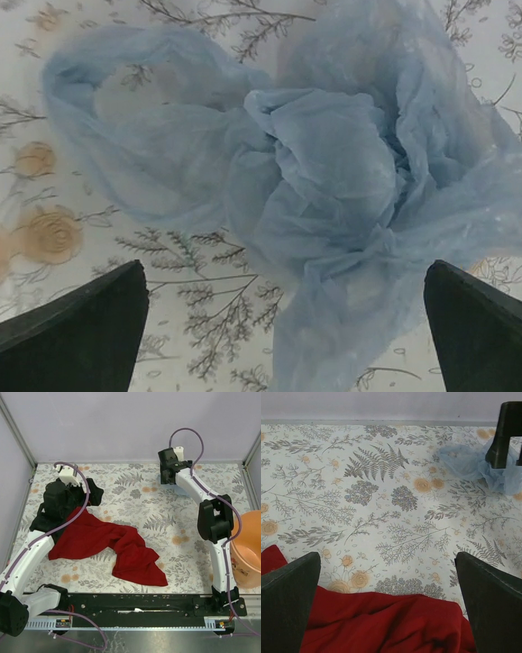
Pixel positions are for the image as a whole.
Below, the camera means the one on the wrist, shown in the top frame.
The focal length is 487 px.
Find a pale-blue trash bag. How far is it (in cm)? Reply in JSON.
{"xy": [335, 174], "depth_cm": 18.7}
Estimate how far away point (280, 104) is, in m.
0.20
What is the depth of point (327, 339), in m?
0.17
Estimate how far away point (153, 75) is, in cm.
25.0
